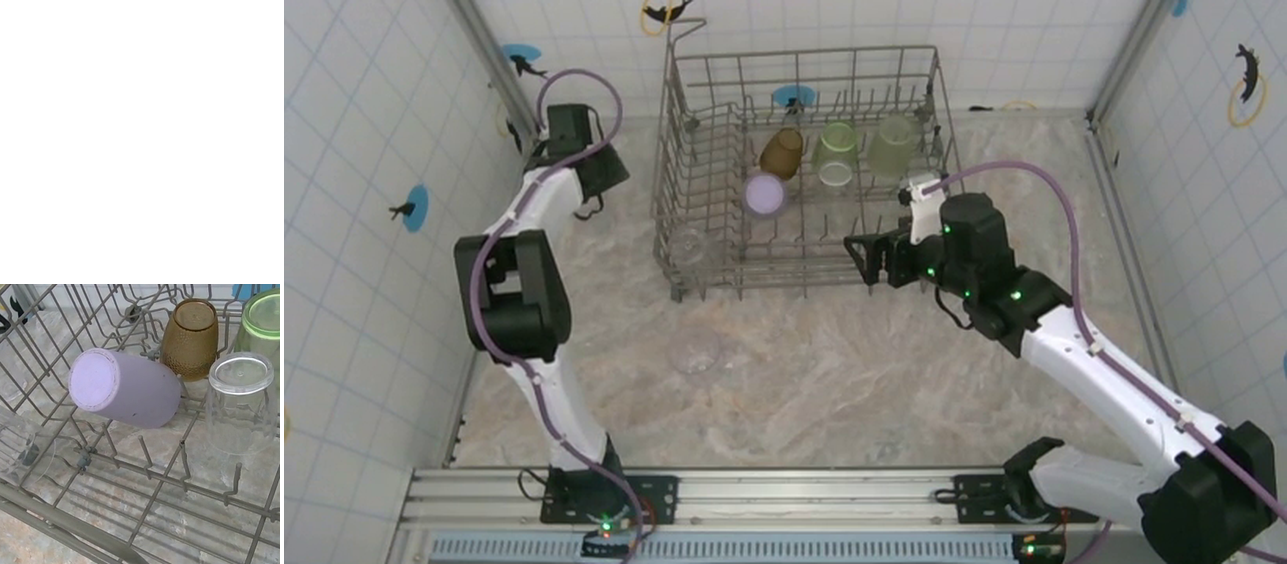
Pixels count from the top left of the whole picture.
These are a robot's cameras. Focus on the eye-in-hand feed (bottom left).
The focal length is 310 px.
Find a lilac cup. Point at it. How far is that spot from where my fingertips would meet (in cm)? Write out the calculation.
Where the fingertips would meet: at (134, 558), depth ≈ 9.5 cm
Lilac cup: at (125, 388), depth ≈ 29.1 cm
Forward = object depth - fingertip depth = 29.1 - 9.5 = 19.6 cm
Right of the fingertips ≈ -0.4 cm
Down from the fingertips ≈ -8.8 cm
Straight-line distance = √(forward² + right² + down²) = √(19.6² + (-0.4)² + (-8.8)²) = 21.5 cm
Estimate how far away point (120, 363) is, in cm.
28.7
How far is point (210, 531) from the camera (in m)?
0.326
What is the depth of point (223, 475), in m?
0.360
